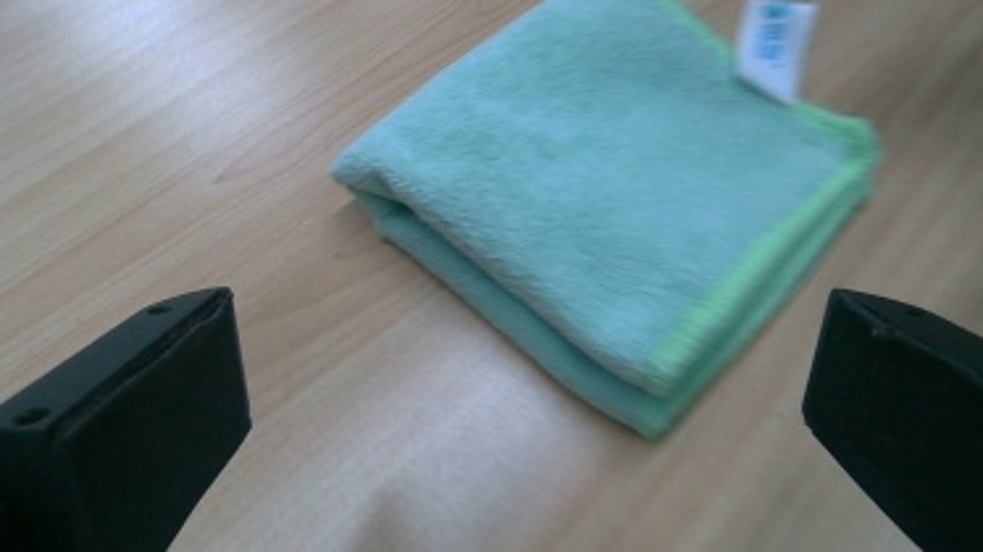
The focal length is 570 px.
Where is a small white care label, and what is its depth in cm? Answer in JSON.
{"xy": [766, 38], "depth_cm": 18.0}
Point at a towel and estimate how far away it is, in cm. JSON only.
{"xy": [618, 198], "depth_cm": 15.9}
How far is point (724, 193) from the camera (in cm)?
16.3
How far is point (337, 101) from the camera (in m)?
0.21
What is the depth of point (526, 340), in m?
0.16
